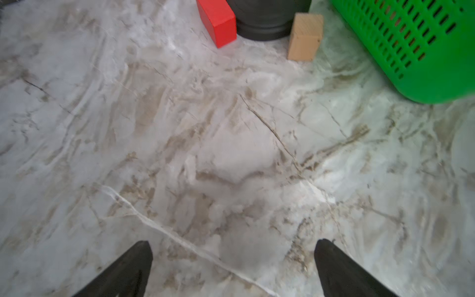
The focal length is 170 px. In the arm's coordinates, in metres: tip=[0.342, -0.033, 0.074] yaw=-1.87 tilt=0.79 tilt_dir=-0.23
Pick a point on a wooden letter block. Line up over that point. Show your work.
Wooden letter block: at (307, 27)
Spot straight below the gripper: (240, 233)
Error right in the image ≈ 0.073 m
Error up in the image ≈ 0.186 m
Image right, in the arm's axes = (cos(yaw), sin(yaw)) = (cos(-1.87), sin(-1.87)) = (-0.295, -0.956)
Image up, in the arm's axes = (-sin(yaw), cos(yaw)) = (0.956, -0.295)
Move = error right × image right + error up × image up = 0.073 × (-0.295, -0.956) + 0.186 × (0.956, -0.295) = (0.156, -0.125) m
New position = tip + move = (0.342, -0.033) + (0.156, -0.125) = (0.498, -0.158) m
Distance to move = √(0.156² + (-0.125)²) = 0.200 m
Lined up before moving (within 0.02 m)? 0.200 ≥ 0.02, so no
